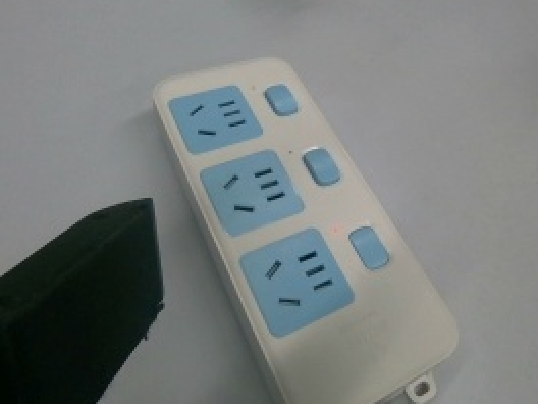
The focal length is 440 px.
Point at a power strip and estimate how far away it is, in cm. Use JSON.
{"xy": [347, 321], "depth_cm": 16.2}
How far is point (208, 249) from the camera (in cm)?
19.8
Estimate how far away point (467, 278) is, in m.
0.214
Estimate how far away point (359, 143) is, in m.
0.247
